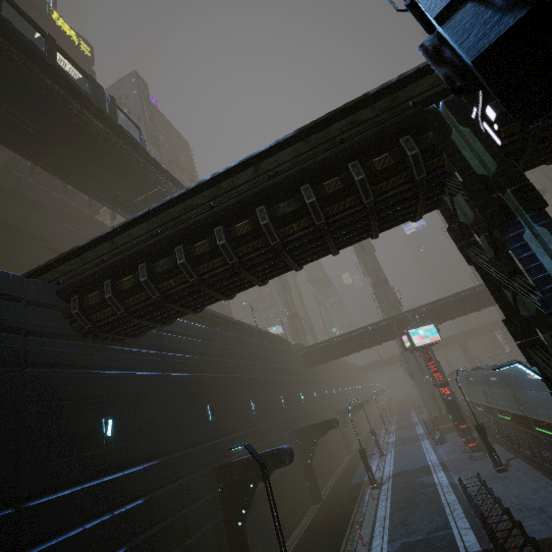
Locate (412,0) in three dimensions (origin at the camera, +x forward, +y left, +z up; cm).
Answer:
(305, -130, 263)

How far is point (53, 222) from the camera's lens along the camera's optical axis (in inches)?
994

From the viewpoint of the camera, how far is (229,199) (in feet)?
30.2

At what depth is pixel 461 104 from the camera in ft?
27.0

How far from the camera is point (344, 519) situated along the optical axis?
19255 millimetres

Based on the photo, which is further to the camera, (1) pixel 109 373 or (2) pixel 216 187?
(1) pixel 109 373

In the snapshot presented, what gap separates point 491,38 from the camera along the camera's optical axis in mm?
2463

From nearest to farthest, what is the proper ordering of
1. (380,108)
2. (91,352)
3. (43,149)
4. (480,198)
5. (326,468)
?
(480,198) → (380,108) → (91,352) → (43,149) → (326,468)

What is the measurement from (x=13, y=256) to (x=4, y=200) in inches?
171

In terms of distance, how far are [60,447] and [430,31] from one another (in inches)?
473

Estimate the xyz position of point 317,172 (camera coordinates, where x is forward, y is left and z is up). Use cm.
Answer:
(858, -108, 276)

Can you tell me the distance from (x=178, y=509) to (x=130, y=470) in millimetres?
2838

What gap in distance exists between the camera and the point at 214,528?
13414 mm

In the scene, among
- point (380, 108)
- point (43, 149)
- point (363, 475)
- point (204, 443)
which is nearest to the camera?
point (380, 108)

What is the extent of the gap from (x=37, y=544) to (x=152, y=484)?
389 centimetres

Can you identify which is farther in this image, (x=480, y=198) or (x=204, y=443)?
(x=204, y=443)

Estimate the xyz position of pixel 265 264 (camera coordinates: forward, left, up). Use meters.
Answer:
(9.74, 0.34, 0.37)

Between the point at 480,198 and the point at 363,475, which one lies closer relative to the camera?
the point at 480,198

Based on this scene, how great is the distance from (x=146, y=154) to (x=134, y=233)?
47.1ft

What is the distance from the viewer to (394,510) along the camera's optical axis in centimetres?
1836

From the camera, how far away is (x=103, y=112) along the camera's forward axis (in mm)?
18081

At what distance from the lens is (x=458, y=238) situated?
986 centimetres

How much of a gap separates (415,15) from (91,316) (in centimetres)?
1100
